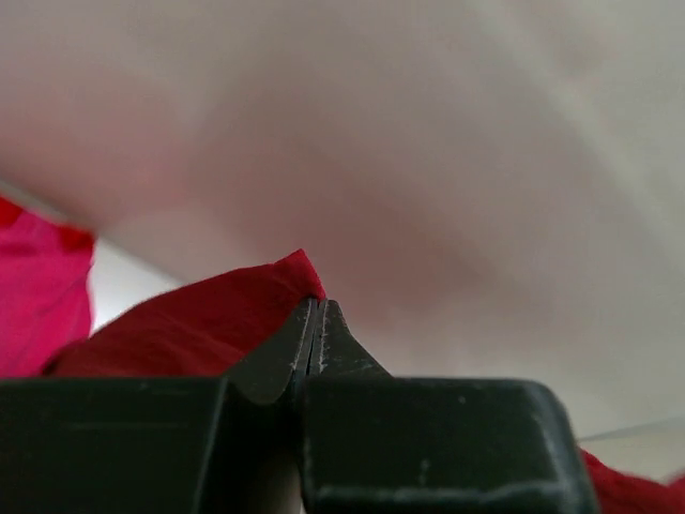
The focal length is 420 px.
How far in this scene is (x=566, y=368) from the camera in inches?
27.05

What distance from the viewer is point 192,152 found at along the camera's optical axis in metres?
0.490

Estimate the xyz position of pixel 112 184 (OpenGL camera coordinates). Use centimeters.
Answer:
(-29.4, 10.1, -55.3)

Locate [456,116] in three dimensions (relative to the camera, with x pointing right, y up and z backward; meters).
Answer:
(0.119, 0.141, -0.409)

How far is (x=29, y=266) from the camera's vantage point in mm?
460

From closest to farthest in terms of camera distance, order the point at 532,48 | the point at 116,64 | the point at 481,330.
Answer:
the point at 532,48 → the point at 116,64 → the point at 481,330

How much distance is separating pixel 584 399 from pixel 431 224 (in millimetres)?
506

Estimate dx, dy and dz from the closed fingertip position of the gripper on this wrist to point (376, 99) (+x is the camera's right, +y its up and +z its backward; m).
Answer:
(0.046, 0.175, -0.259)

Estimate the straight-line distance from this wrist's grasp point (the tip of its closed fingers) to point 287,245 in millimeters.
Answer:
436

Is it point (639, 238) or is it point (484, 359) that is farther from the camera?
point (484, 359)

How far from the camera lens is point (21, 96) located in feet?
1.552

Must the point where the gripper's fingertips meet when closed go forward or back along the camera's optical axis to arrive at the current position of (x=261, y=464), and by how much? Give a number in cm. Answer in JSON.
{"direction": "back", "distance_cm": 9.4}

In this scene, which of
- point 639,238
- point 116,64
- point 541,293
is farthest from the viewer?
point 541,293

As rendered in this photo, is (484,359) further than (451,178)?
Yes

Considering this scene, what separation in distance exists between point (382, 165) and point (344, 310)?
10.92 inches

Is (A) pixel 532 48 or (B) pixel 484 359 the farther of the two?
(B) pixel 484 359

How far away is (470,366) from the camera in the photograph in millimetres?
728

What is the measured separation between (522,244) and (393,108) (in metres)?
0.235

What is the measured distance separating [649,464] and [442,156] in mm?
738

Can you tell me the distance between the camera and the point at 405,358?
0.742 m

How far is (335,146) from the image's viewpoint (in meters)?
0.454

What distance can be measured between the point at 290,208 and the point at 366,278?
0.511 feet

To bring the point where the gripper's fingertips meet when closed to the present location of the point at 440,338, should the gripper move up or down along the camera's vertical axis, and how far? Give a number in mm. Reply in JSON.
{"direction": "down", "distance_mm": 109}

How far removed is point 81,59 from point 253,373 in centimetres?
48.1

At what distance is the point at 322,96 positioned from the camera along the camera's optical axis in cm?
41.5

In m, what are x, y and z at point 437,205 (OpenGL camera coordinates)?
(0.119, 0.065, -0.487)

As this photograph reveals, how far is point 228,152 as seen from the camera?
0.483 metres
